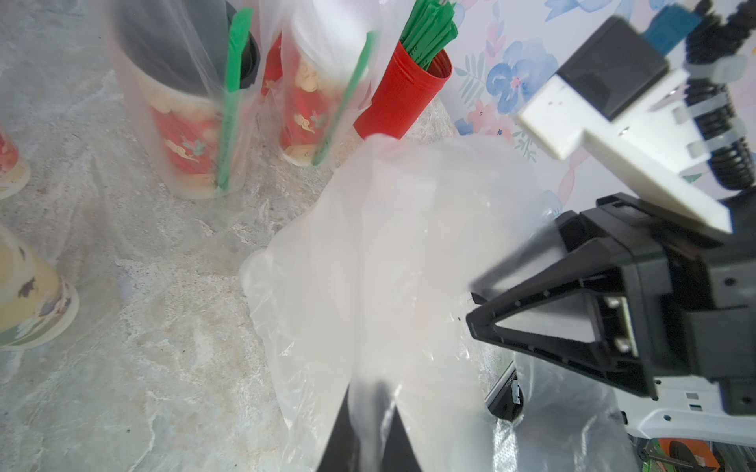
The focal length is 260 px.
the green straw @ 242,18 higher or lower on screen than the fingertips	higher
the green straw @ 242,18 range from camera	14 cm
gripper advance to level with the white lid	22 cm
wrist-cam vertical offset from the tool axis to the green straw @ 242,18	12 cm up
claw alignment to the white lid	4 cm left, then 14 cm up
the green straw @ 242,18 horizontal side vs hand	left
